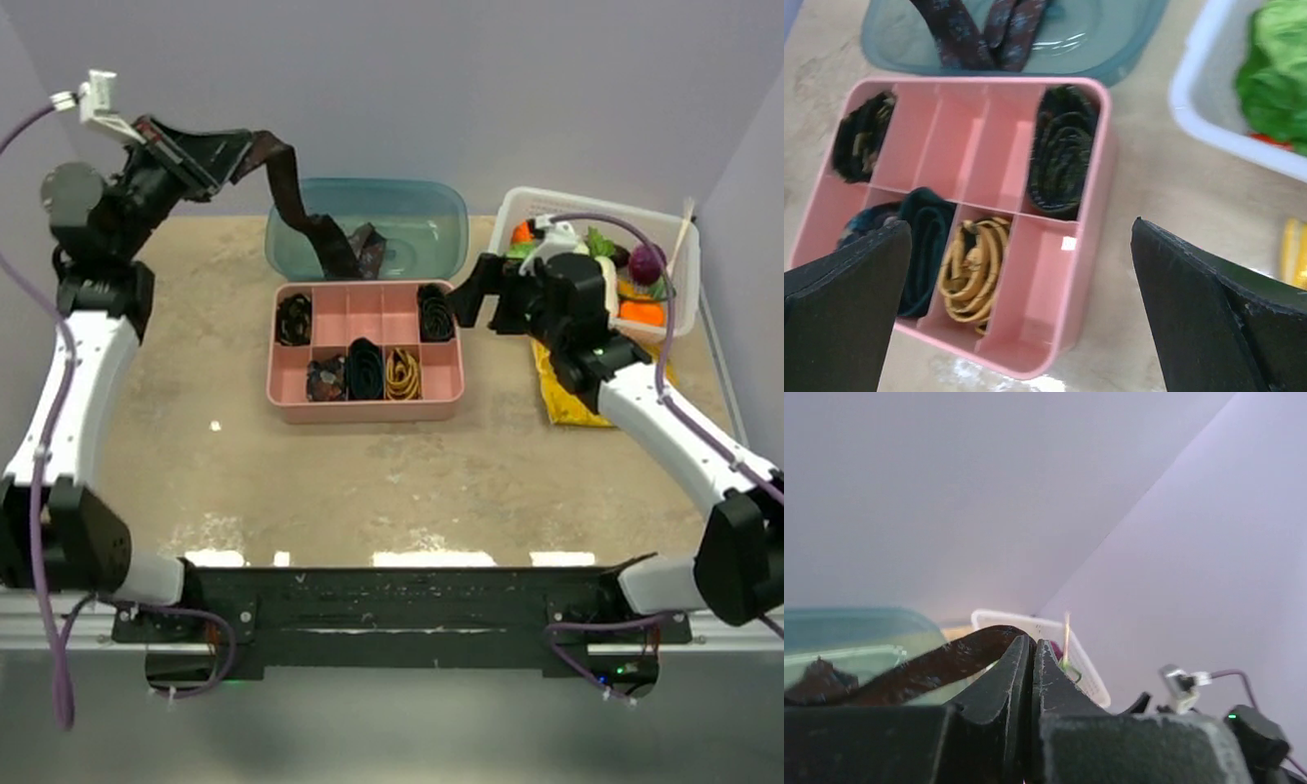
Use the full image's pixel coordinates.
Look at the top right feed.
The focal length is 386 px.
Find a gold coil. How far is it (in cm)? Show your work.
Pixel: (977, 268)
Opposite edges: (957, 321), (983, 218)
Apparent size = √((983 − 957)² + (321 − 218)²) = 106 px
Actual size ≈ 9.1 cm
Depth = focal length × actual size / apparent size = 386 × 9.1 / 106 = 33.1 cm
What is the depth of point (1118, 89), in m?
0.390
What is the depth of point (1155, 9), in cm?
31.2
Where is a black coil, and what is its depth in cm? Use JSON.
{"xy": [1062, 146], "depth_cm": 32.5}
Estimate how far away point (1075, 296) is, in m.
0.296
